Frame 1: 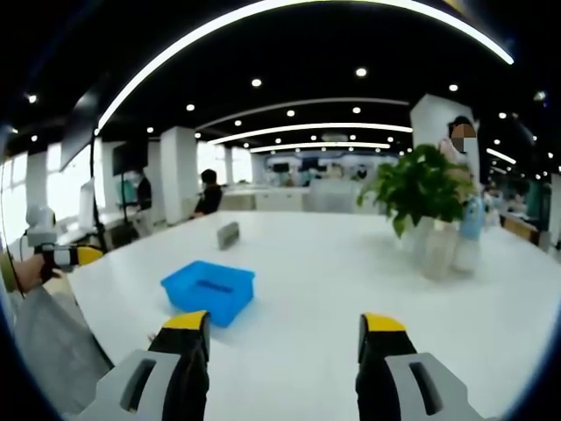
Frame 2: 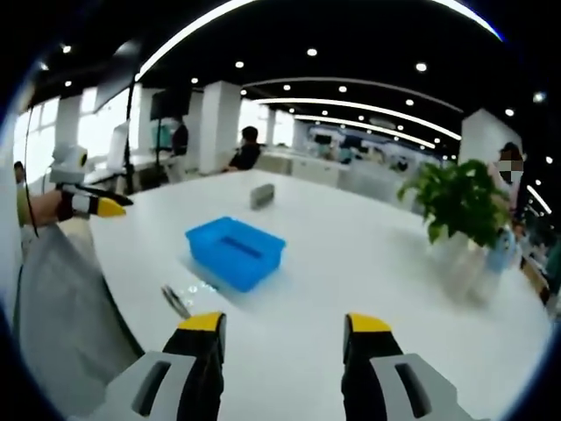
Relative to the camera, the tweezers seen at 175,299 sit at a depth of 24 centimeters.
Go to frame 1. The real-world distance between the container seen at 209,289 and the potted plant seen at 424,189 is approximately 57 centimeters.
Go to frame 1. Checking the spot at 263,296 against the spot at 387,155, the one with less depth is the spot at 263,296.
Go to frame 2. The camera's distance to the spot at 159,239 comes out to 37 centimeters.
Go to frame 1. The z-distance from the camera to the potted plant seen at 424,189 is 37 centimeters.
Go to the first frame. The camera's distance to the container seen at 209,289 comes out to 37 centimeters.
